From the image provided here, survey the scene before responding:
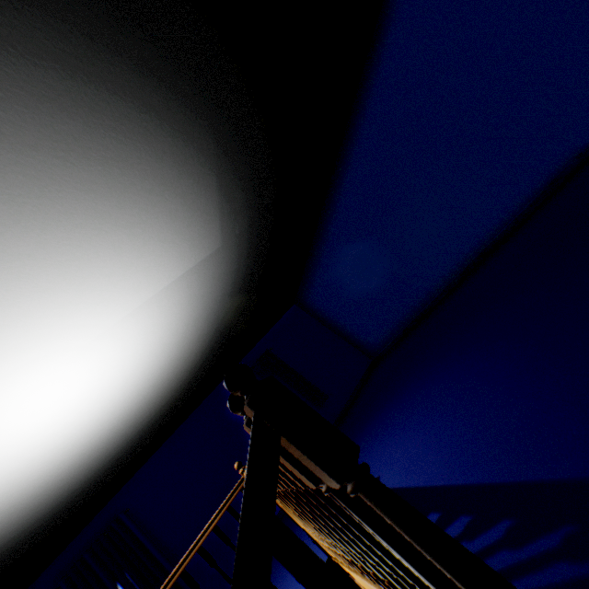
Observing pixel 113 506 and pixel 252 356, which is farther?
pixel 252 356

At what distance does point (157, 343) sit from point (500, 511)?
4.09 meters

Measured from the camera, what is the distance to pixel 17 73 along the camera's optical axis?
153 centimetres

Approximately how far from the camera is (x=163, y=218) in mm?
2928

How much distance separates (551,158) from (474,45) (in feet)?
5.70

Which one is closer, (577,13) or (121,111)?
(121,111)

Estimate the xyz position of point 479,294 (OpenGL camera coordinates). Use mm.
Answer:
(2541, -6, -4055)

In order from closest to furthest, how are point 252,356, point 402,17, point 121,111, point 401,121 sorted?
point 121,111
point 402,17
point 401,121
point 252,356

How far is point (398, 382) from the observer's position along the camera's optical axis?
16.4ft

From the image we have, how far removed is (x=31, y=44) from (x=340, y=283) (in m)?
6.98

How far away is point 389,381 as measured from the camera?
5629 millimetres

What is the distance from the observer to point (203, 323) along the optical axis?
16.7 feet

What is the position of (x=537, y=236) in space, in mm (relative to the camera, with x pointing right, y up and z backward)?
(2861, 687, -3461)

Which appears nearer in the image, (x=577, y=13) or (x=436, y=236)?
(x=577, y=13)

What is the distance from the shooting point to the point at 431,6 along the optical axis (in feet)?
11.9

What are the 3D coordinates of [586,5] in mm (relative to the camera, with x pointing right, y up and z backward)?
(2947, 2910, -2971)

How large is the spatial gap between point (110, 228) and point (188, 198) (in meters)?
0.83

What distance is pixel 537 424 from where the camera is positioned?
1.61 meters

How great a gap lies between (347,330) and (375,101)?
611cm

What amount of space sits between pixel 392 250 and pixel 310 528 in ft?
17.1

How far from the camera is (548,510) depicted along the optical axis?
125cm

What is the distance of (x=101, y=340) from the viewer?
10.6 ft

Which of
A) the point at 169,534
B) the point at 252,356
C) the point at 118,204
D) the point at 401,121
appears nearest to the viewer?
the point at 118,204
